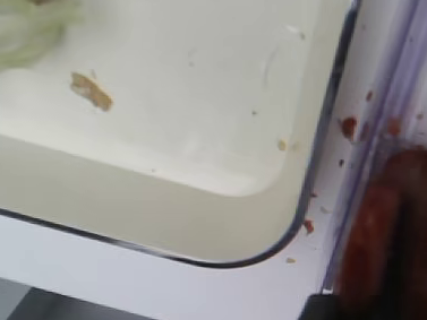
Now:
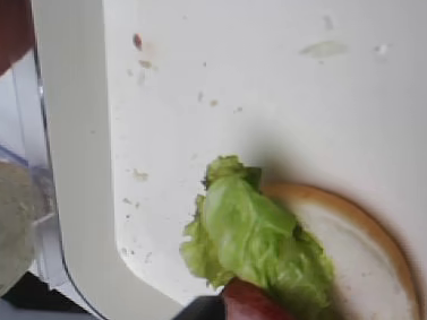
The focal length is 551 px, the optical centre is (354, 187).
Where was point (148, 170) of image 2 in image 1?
out of view
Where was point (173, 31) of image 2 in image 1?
out of view
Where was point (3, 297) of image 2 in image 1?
out of view
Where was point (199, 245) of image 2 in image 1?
out of view
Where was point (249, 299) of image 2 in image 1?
out of view
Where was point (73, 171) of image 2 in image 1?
out of view
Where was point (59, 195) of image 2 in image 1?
out of view
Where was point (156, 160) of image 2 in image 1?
out of view
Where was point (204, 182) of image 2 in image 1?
out of view
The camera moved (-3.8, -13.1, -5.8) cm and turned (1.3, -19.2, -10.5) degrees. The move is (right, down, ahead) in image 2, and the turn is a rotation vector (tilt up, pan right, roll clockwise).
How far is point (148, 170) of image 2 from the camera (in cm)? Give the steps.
Match in image 1: out of view, so can't triangulate
Estimated depth ≈ 24.8 cm
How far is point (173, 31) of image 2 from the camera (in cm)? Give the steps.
Match in image 1: out of view, so can't triangulate
Estimated depth ≈ 20.2 cm
